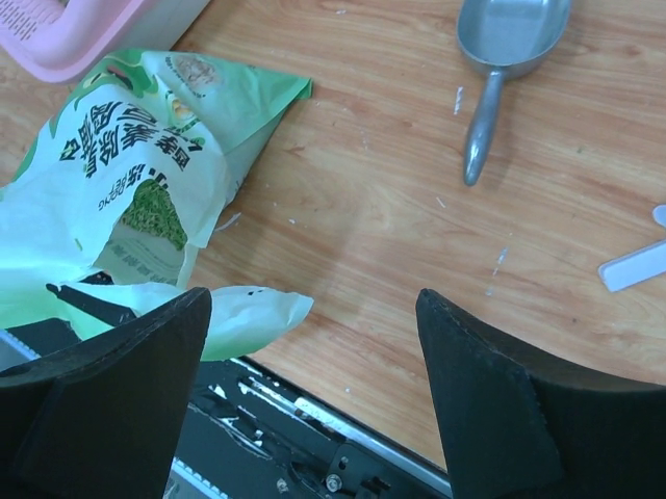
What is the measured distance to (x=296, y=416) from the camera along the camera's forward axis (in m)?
0.369

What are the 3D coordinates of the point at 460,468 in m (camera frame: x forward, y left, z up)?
(0.102, -0.033, -0.056)

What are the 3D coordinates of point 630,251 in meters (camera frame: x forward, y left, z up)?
(0.303, -0.227, -0.003)

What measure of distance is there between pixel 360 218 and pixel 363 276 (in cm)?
5.3

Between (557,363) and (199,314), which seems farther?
(199,314)

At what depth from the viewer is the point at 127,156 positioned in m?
0.245

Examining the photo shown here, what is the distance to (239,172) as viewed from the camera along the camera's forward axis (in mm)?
386

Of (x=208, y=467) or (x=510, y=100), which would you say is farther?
(x=208, y=467)

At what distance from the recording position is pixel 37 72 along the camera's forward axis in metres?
0.414

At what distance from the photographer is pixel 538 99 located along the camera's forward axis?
33.7 cm

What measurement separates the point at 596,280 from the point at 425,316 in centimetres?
24.3

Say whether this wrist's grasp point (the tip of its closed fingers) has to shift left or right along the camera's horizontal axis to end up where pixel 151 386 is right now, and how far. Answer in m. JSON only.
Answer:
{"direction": "left", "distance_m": 0.038}

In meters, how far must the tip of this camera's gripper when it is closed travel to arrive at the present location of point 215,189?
0.167

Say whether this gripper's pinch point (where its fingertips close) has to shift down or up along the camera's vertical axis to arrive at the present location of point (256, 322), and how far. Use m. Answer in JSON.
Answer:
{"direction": "down", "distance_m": 0.036}

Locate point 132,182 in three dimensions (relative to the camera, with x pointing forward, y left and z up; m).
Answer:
(0.226, 0.111, 0.036)

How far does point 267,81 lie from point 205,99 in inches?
2.66

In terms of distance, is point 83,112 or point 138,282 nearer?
point 138,282

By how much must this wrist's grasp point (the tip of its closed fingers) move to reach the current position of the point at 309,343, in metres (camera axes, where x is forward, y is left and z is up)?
(0.223, 0.012, -0.069)

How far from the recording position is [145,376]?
0.316 ft

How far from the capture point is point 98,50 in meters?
0.390

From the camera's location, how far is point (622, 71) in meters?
0.320

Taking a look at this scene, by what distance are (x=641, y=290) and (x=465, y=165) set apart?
160mm

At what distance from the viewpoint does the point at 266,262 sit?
15.60 inches

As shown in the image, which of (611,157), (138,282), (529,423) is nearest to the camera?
(529,423)

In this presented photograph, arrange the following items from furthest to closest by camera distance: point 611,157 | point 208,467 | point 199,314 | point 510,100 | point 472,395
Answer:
point 208,467
point 510,100
point 611,157
point 199,314
point 472,395

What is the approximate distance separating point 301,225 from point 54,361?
0.314 meters

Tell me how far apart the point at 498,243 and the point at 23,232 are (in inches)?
13.79
